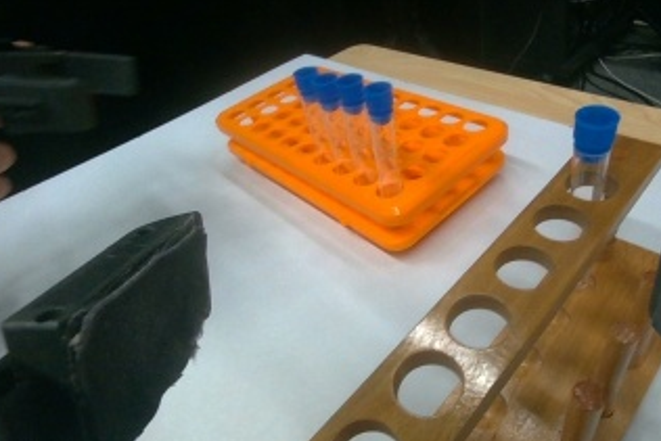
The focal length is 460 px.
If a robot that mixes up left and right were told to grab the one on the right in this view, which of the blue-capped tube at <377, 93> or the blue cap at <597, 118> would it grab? the blue-capped tube
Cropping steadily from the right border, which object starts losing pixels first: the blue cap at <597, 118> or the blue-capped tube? the blue cap
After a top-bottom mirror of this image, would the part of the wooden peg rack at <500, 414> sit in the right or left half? right
